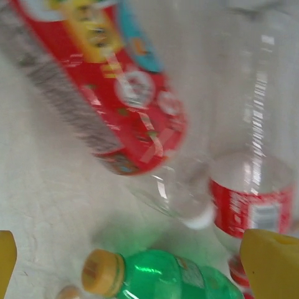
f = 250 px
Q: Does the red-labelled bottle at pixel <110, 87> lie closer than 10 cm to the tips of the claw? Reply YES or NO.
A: YES
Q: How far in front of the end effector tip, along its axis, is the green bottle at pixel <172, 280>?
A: 5.6 cm
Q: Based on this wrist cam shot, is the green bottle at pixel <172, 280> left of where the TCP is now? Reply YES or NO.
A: NO
